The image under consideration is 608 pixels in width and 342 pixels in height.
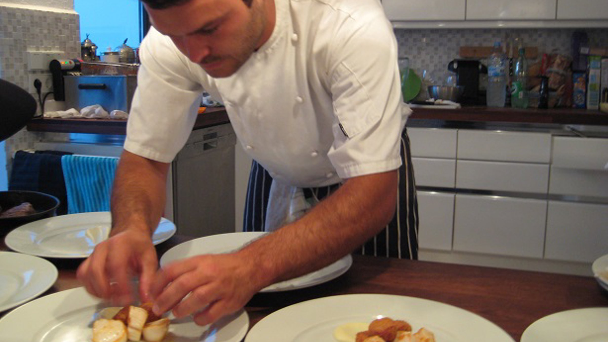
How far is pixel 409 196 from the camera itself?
1.41 metres

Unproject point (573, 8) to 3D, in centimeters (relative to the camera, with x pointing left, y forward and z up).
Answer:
(-130, 277, 78)

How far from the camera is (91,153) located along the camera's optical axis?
2.15 m

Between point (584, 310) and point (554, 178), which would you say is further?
point (554, 178)

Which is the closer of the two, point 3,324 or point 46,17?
point 3,324

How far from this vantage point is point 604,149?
2549 mm

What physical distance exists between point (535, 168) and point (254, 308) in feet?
7.27

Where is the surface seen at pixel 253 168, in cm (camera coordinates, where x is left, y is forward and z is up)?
(14, 157, 1)

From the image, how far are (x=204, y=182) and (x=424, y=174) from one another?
1080 millimetres

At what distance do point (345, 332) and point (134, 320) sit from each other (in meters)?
0.26

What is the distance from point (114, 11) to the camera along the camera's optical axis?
3.02m

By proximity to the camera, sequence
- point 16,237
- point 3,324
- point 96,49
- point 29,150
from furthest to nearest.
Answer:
point 96,49 > point 29,150 > point 16,237 > point 3,324

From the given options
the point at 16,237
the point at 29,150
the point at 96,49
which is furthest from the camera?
the point at 96,49

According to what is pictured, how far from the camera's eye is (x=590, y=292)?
842 mm

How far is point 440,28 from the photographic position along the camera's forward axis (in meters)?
3.04

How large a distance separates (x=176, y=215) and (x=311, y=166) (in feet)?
3.93

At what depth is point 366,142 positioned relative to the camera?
875 mm

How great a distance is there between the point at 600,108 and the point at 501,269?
2192 millimetres

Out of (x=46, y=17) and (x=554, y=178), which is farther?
(x=554, y=178)

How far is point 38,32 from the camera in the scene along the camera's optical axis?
7.27 ft

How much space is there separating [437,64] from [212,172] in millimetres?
1530

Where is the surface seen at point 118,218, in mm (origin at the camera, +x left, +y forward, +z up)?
(311, 966, -80)

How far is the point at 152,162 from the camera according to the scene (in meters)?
1.15
